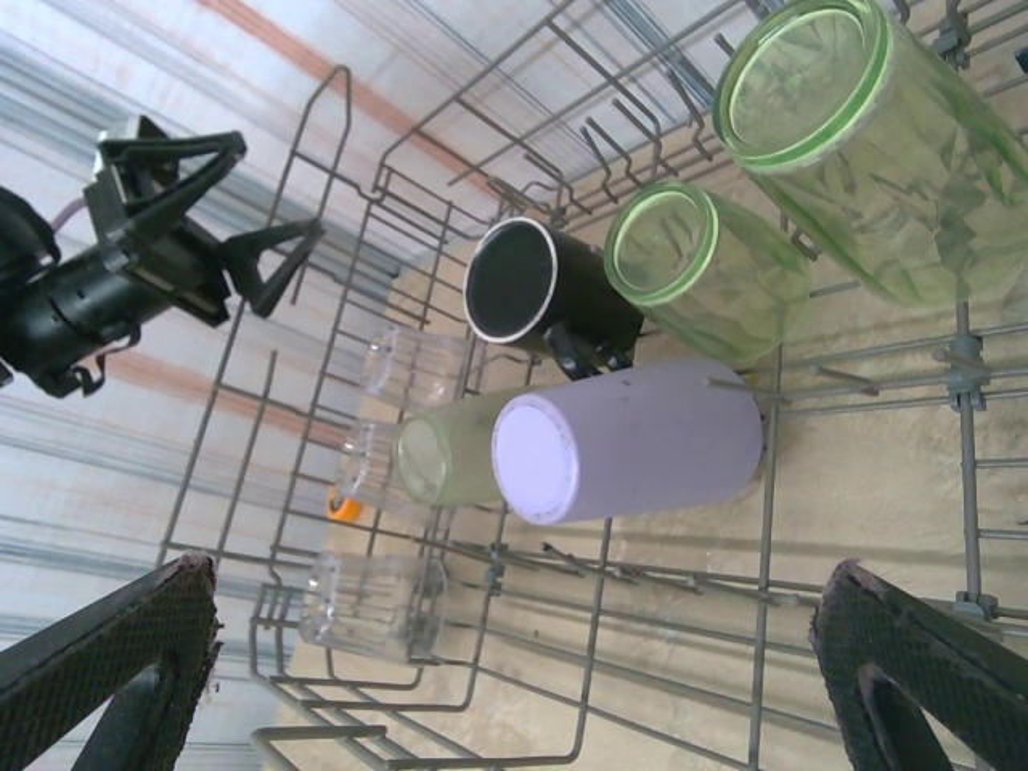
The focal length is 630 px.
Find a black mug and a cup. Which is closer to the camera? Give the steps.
Black mug: pixel (540, 297), depth ≈ 36.7 cm
Cup: pixel (640, 440), depth ≈ 28.8 cm
Depths: 28.8 < 36.7
Closer: cup
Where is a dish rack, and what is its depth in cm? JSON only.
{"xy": [397, 715], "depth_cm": 52.4}
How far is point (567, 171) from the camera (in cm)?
62.4
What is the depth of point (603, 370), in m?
0.387
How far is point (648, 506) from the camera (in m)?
0.307
